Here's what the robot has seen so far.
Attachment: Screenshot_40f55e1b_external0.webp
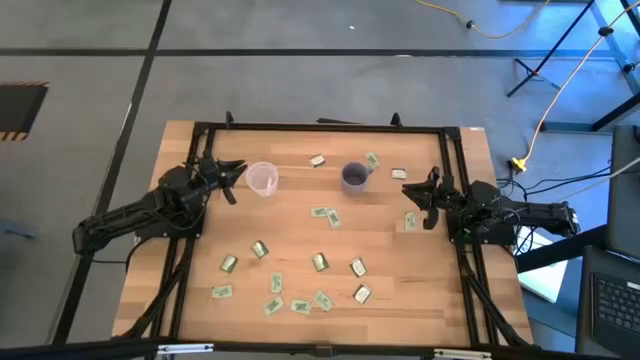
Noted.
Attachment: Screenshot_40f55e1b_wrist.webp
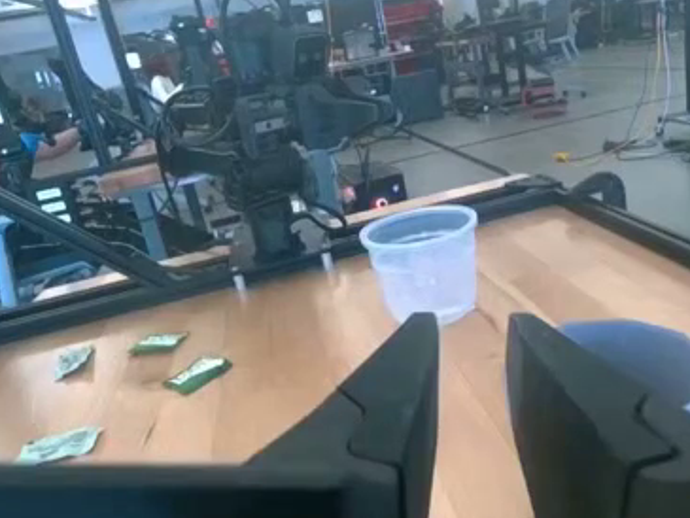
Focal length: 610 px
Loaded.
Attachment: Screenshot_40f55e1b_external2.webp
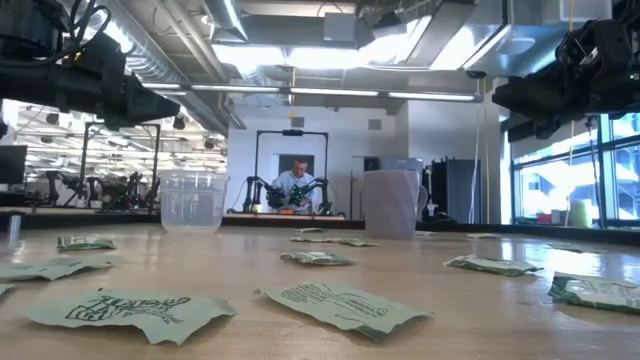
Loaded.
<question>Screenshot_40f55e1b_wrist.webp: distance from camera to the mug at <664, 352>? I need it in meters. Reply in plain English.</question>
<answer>Its depth is about 0.265m.</answer>
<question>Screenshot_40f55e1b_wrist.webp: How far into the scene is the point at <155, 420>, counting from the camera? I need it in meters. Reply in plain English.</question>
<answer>Depth: 0.494m.</answer>
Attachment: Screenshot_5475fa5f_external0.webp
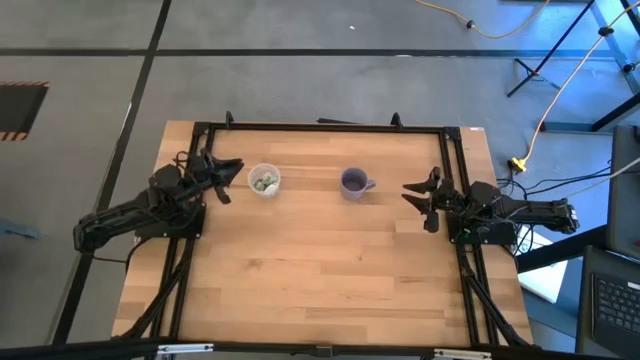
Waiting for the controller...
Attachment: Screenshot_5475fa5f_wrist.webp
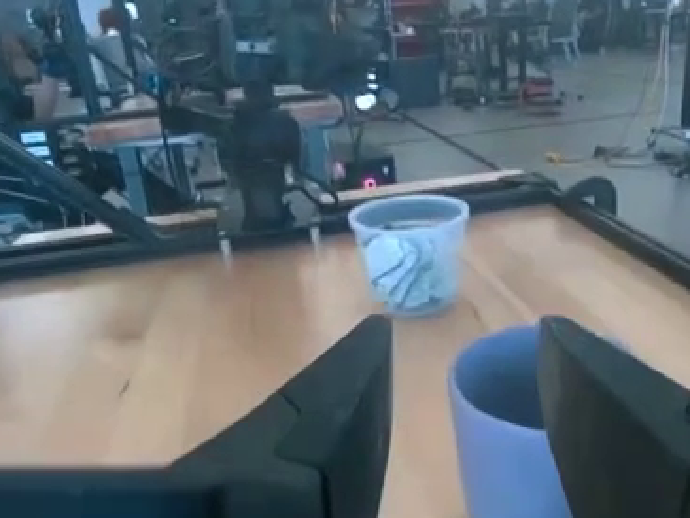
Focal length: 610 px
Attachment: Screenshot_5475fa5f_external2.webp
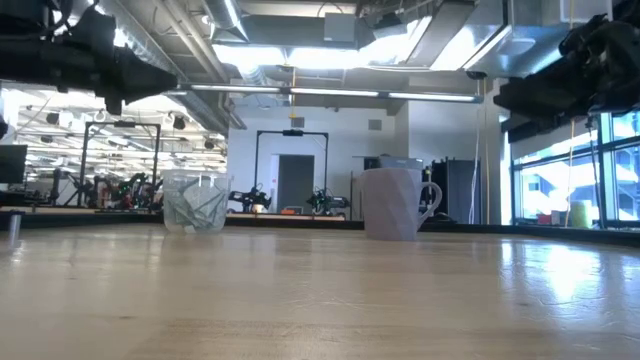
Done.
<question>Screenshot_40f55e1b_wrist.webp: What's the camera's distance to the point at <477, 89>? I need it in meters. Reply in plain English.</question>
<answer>Close to 4.890m.</answer>
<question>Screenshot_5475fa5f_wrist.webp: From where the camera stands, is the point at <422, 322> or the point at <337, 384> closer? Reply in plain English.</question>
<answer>The point at <337, 384> is the nearer one.</answer>
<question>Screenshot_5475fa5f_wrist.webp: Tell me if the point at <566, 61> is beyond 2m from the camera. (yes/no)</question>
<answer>Yes</answer>
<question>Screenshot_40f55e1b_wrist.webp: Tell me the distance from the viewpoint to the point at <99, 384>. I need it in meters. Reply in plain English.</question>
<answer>I'd say 0.579m.</answer>
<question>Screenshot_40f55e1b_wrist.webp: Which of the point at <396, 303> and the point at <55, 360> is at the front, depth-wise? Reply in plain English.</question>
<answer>The point at <396, 303> is closer to the camera.</answer>
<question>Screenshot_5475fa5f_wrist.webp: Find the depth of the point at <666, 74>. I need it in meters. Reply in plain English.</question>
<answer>4.147m.</answer>
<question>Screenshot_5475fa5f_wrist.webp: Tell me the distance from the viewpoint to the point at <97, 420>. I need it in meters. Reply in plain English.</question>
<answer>Around 0.444m.</answer>
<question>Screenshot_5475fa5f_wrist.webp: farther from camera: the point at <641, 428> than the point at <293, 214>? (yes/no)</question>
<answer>No</answer>
